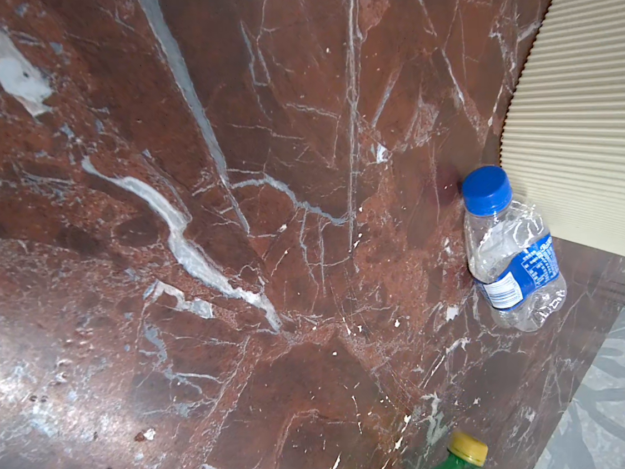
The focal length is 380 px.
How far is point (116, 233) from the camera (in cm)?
15.2
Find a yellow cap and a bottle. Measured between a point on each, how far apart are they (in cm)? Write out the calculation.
Yellow cap: pixel (469, 450), depth ≈ 33.7 cm
Bottle: pixel (509, 242), depth ≈ 29.2 cm
Gap in the image plane ≈ 17.1 cm
Depth gap = 33.7 - 29.2 = 4.5 cm
Total distance = √(gap in the image plane² + depth gap²) = √(17.1² + 4.5²) = 17.7 cm
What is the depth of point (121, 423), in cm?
17.8
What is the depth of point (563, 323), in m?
0.539
